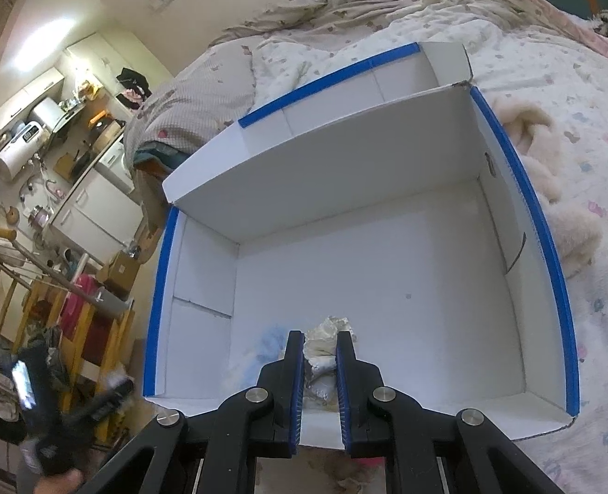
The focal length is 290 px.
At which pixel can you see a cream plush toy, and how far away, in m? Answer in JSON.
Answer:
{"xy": [550, 169], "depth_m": 0.223}

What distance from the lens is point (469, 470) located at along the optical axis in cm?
4.1

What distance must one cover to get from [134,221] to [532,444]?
120.39 inches

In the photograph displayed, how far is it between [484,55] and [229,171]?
2.229 feet

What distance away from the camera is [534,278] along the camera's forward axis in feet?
0.43

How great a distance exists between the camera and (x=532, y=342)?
0.15 metres

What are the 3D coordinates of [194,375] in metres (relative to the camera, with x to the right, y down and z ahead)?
(-0.126, 0.142, 0.281)

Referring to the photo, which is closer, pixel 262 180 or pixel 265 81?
pixel 262 180

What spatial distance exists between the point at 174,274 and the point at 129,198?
278.6 centimetres

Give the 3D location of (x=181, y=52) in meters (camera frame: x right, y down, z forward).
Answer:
(-0.761, -1.202, 1.337)

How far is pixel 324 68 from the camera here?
2.691 ft

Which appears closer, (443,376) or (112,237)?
(443,376)

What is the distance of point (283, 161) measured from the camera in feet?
0.86

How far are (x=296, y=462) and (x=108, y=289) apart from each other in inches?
86.73

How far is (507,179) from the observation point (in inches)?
5.75

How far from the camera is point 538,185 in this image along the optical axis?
0.20 metres

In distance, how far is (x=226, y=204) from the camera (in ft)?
1.06

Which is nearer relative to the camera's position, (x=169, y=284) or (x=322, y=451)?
(x=322, y=451)

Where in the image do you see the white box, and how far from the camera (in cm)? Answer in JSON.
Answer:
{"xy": [369, 271], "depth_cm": 28.4}
